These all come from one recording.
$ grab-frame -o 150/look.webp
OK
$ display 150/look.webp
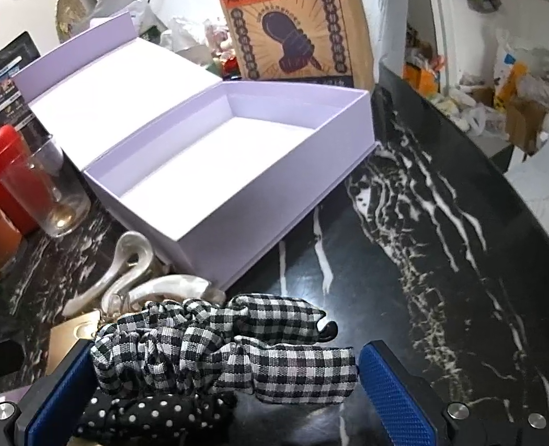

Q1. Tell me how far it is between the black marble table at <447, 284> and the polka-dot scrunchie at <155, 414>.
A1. Best guess: 18.2cm.

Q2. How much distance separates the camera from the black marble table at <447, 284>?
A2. Looks like 18.1cm.

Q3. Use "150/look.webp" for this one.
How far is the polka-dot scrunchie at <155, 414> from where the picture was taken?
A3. I'd estimate 12.3cm.

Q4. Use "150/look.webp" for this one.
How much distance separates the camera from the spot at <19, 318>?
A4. Close to 24.5cm.

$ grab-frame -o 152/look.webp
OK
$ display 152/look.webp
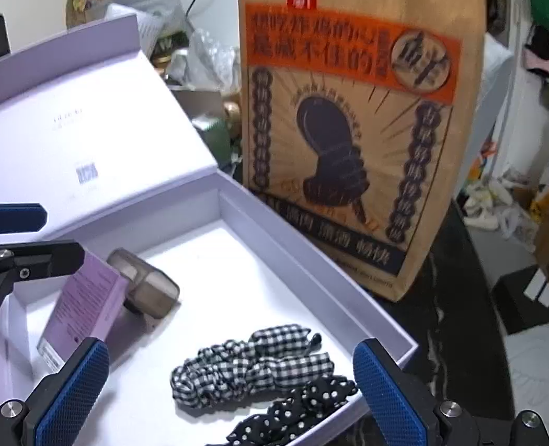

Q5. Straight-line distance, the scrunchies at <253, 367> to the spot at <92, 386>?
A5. About 10.5cm.

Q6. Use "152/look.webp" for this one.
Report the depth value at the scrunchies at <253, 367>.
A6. 17.1cm or so.

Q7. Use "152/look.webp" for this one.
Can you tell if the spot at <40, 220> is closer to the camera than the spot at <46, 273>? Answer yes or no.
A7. no

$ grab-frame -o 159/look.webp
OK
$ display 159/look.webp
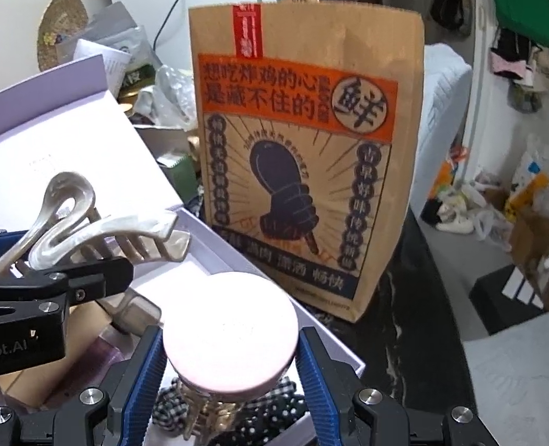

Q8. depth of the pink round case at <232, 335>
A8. That's 10.6cm.

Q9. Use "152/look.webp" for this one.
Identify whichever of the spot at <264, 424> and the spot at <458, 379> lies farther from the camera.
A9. The spot at <458, 379>, I'd say.

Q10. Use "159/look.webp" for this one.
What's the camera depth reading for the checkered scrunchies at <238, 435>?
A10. It's about 15.7cm away.

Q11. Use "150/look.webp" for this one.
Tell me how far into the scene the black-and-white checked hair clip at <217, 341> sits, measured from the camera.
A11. Somewhere near 9.7cm.

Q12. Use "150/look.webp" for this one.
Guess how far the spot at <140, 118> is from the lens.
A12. Estimated at 35.8cm.

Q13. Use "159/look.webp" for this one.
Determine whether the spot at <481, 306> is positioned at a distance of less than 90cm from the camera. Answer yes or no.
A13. no

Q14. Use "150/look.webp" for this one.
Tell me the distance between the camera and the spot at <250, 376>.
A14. Close to 9.3cm.

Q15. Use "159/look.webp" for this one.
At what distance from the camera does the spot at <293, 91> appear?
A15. The camera is 18.9cm from the spot at <293, 91>.

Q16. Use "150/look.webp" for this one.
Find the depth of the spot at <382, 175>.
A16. It's roughly 27.3cm from the lens.

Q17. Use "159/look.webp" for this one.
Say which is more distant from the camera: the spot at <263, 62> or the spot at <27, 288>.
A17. The spot at <263, 62>, it's more distant.

